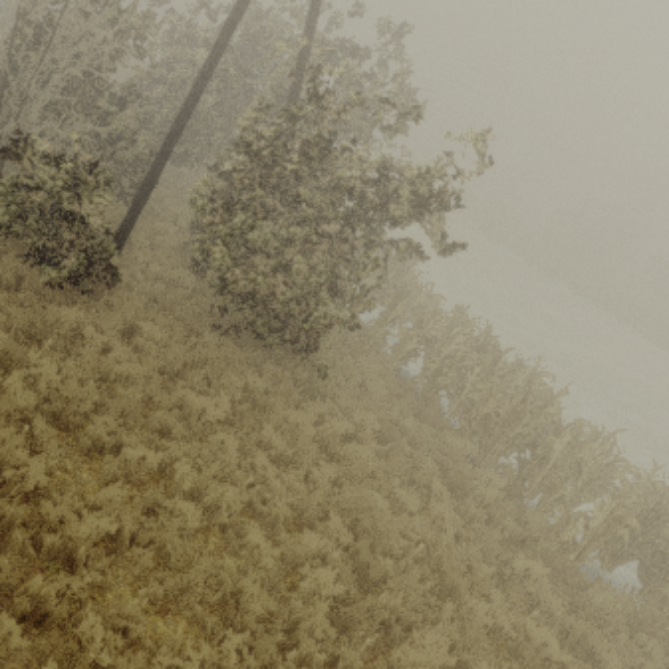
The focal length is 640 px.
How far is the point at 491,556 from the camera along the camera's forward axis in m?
11.1

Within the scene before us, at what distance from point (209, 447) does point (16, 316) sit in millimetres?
4018

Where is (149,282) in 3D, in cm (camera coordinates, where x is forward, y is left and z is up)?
(1276, 389, 109)

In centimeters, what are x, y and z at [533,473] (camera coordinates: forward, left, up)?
(1426, -387, -273)

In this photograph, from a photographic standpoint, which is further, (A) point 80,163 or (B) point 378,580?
(A) point 80,163

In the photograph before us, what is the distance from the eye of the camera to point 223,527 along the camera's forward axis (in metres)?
8.54

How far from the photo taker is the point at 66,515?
661 cm

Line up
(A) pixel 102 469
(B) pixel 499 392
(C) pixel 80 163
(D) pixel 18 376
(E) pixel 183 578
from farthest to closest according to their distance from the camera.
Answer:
(B) pixel 499 392 > (C) pixel 80 163 > (A) pixel 102 469 > (D) pixel 18 376 > (E) pixel 183 578

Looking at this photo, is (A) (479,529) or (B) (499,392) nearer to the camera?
(A) (479,529)

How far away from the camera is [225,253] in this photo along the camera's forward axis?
1075 centimetres

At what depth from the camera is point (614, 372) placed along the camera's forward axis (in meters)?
31.0

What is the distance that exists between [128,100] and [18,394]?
11.2 m

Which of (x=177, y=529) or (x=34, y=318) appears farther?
(x=34, y=318)

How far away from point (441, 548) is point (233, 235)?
5831mm

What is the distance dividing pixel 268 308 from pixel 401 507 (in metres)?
4.17

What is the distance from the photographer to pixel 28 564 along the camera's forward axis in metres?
6.52

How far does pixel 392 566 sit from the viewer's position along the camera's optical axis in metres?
9.32

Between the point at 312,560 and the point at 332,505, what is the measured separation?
1177 millimetres

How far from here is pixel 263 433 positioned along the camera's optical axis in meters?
10.4

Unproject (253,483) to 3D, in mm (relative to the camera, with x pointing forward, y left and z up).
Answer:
(9811, 1304, -2204)

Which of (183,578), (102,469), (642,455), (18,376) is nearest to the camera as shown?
(183,578)

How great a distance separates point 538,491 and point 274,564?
299 inches

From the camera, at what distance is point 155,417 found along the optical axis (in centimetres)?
943
